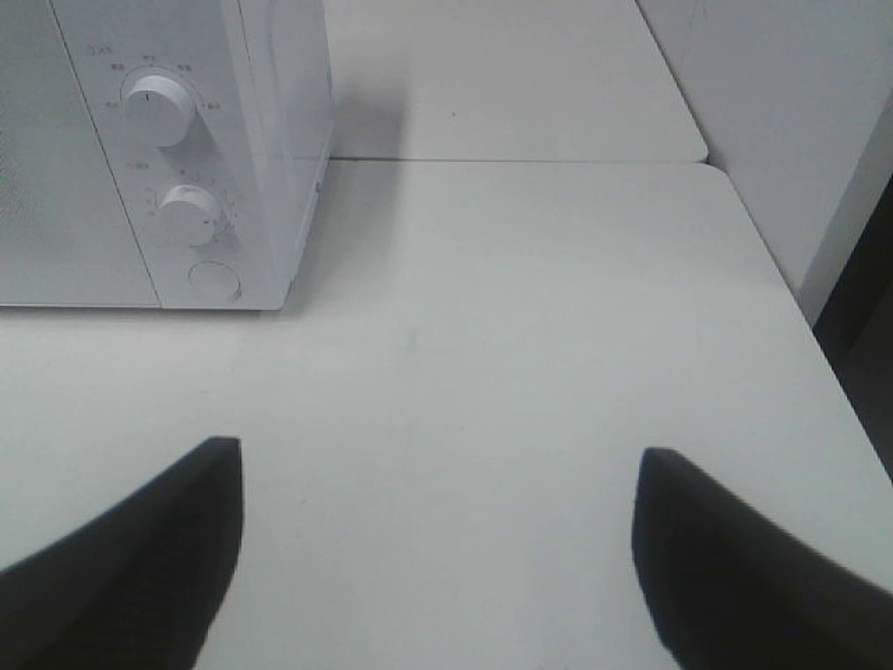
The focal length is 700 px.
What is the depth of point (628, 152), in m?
0.701
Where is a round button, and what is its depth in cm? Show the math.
Location: (159, 108)
Edges: (141, 136), (176, 83)
Span in the image = sqrt((176 - 141)^2 + (136 - 83)^2) = 64 px
Actual span: about 3.8 cm
Depth = focal length * actual span / span in the image = 700 * 3.8 / 64 = 41.6 cm
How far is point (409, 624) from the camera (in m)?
0.362
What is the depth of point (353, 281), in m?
0.565
